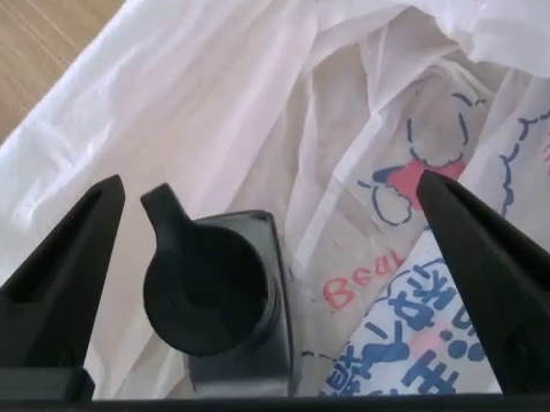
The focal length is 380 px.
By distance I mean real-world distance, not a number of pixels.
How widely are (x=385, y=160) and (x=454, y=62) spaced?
78 millimetres

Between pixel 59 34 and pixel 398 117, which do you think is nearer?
pixel 398 117

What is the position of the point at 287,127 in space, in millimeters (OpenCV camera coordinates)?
(7, -47, 225)

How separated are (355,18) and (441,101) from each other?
74mm

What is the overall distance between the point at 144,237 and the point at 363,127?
14.7cm

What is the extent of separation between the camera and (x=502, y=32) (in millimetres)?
211

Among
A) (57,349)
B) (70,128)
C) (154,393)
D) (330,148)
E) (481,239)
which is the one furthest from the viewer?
(330,148)

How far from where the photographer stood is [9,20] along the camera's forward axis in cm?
30.9

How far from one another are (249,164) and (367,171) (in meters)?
0.07

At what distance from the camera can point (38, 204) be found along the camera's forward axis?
145 millimetres

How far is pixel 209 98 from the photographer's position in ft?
0.62

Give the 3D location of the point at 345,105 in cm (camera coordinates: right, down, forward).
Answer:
(4.4, -6.3, 23.9)

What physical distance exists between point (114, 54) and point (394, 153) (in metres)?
0.16

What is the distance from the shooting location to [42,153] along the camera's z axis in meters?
0.14

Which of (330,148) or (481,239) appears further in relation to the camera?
(330,148)

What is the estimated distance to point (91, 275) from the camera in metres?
0.09

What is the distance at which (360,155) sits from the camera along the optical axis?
0.23 m

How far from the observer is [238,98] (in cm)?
20.4

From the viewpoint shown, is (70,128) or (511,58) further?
(511,58)

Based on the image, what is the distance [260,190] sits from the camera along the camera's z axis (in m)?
0.21

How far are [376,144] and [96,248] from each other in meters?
0.18

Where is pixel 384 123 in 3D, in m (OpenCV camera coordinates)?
(0.067, -0.052, 0.238)

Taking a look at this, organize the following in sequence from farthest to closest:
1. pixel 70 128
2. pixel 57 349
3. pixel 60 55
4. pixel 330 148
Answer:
pixel 60 55
pixel 330 148
pixel 70 128
pixel 57 349
